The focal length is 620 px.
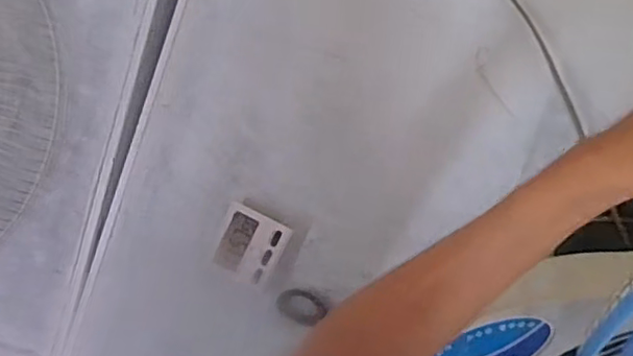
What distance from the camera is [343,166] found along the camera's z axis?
0.62 m

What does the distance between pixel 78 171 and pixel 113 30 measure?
0.15m

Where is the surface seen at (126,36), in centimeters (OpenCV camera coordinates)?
(-19.5, -14.5, 64.9)

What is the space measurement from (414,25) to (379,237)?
0.684ft

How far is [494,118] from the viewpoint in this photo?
604mm

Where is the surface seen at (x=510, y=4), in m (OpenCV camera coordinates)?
(0.186, -0.165, 0.613)

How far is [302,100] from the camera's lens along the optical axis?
0.62m

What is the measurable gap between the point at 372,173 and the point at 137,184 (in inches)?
9.46

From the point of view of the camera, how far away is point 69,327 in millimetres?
649

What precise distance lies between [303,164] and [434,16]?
0.624ft

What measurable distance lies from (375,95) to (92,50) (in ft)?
0.97

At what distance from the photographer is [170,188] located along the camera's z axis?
2.079ft

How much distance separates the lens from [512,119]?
600mm

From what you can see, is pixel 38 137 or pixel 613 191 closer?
pixel 613 191

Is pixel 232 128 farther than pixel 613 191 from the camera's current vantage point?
Yes

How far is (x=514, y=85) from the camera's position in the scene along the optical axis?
0.60m

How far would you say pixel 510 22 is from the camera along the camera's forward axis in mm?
610

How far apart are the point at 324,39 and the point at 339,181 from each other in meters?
0.14

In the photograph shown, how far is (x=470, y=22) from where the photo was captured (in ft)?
2.01

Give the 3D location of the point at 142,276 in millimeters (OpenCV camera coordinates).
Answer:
(-179, 101, 634)

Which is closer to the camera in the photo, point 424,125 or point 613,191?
point 613,191
